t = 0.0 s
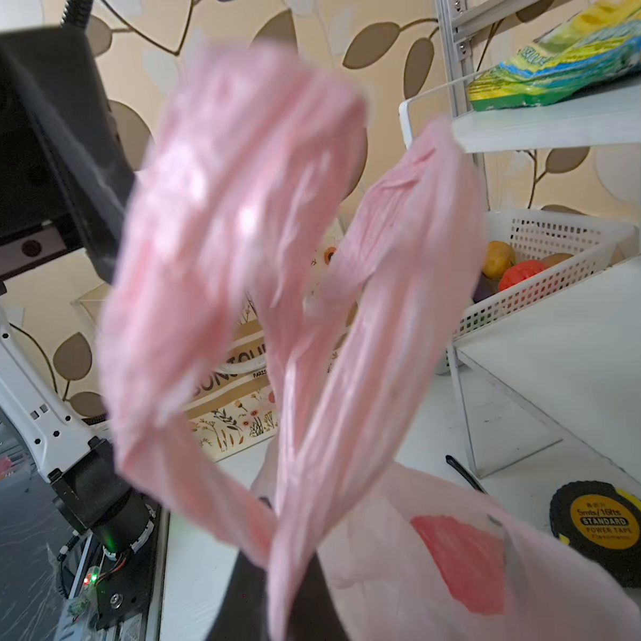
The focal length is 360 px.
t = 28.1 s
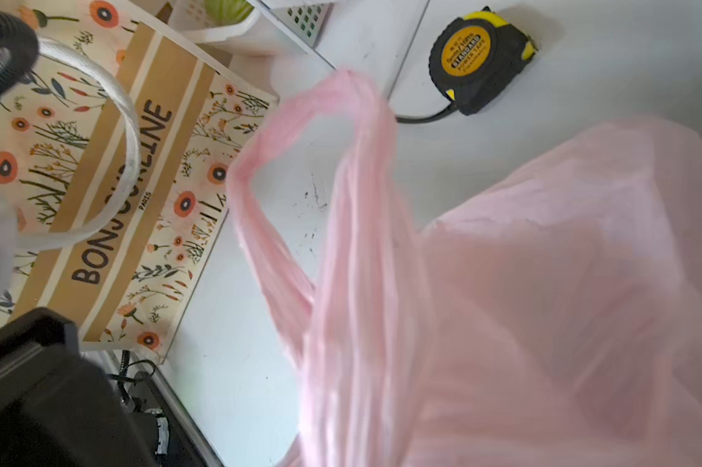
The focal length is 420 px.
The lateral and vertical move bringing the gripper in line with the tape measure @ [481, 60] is 106 millimeters to the right and 34 millimeters up.
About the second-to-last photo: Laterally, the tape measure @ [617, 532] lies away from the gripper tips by 265 millimeters to the right.
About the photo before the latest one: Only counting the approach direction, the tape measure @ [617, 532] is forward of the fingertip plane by 111 millimeters.
